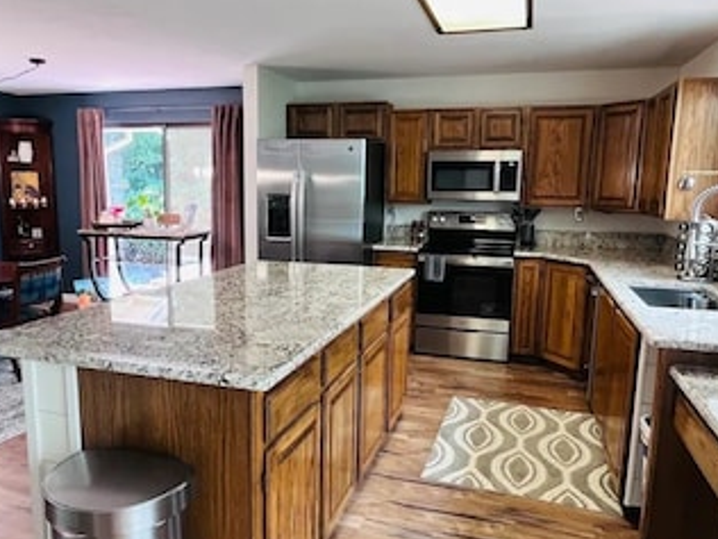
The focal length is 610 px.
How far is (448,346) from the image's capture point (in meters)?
5.22

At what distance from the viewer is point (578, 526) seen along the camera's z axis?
2736mm

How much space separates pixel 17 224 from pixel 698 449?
734cm

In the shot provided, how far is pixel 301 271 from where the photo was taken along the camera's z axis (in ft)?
11.7

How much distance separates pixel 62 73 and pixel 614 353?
17.2 ft

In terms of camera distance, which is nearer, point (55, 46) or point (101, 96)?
point (55, 46)

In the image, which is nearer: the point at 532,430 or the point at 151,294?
the point at 151,294

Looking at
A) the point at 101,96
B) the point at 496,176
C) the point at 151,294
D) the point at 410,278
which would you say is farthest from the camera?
the point at 101,96

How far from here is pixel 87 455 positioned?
1761 mm

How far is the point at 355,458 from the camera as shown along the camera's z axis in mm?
2825

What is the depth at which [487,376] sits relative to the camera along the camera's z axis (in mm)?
4754

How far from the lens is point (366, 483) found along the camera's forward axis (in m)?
3.05

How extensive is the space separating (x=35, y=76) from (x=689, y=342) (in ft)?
19.4

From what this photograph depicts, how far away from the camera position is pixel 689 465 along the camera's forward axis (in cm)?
233

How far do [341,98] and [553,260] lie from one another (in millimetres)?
2529

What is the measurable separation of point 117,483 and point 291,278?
179 centimetres

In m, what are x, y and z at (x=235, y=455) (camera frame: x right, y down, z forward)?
(-0.37, 0.54, 1.74)

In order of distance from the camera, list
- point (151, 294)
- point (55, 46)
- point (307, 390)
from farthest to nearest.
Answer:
point (55, 46) > point (151, 294) > point (307, 390)

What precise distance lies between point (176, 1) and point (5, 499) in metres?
2.66

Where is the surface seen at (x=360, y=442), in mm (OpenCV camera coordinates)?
(-4, 822, 2867)

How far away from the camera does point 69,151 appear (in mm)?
7212

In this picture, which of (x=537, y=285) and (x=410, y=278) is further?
(x=537, y=285)

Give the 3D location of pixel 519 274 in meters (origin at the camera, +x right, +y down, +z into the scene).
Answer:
(1.28, 0.05, 5.01)
